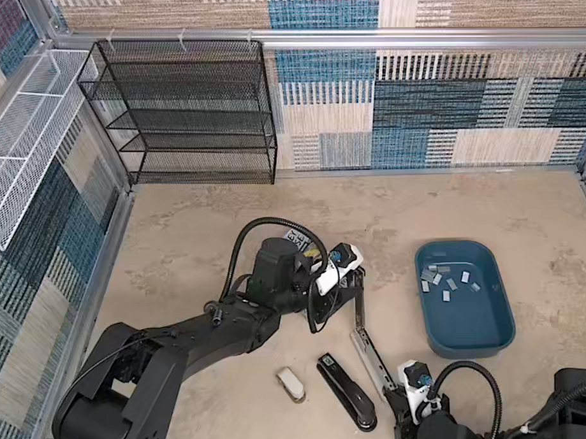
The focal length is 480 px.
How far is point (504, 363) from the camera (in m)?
0.898
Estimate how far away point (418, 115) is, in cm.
115.2
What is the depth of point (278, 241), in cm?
75.2
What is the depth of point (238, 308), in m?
0.672
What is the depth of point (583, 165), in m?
1.249
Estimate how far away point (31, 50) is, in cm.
91.4
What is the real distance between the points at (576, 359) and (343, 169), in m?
0.690
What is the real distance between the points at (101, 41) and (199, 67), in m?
0.192
